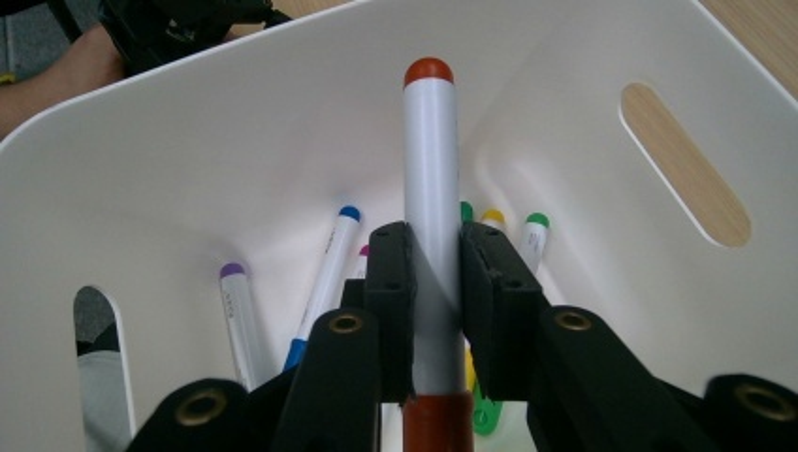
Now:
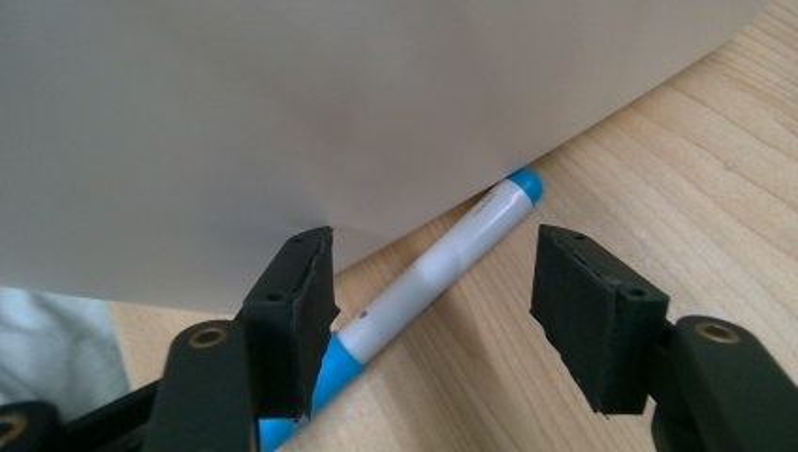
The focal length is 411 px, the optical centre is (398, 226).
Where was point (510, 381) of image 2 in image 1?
out of view
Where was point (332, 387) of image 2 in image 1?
out of view
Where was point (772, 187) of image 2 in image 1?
out of view
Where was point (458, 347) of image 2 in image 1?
out of view
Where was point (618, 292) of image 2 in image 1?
on the gripper
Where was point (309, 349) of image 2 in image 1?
on the gripper
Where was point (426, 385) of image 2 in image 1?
out of view
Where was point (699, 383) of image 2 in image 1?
on the gripper
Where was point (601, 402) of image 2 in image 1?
on the gripper
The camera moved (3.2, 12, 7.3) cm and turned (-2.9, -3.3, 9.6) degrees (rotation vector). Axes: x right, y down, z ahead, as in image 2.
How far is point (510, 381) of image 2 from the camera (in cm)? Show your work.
In image 1: out of view, so can't triangulate
Depth ≈ 13.7 cm
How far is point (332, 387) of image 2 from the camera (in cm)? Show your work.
In image 1: out of view, so can't triangulate
Depth ≈ 13.4 cm
